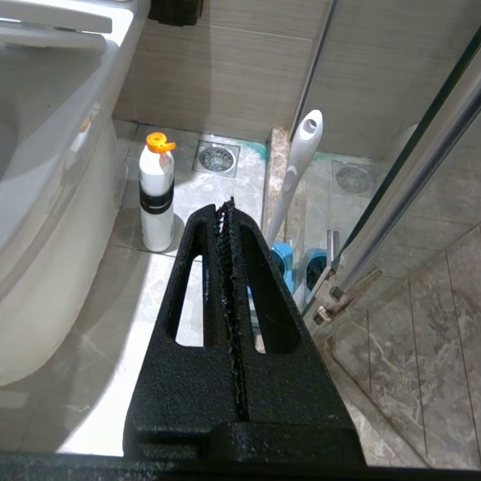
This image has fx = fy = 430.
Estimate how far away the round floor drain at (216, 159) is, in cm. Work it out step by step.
Physical span: about 7.7 cm
Edges: (199, 159), (234, 159)
Span in the image = 234 - 199 = 35 px
Distance from the camera = focal length * physical span / span in the image = 430 * 7.7 / 35 = 94.6 cm
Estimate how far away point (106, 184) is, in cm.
75.7
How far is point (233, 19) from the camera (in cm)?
75.8
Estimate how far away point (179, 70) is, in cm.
86.0
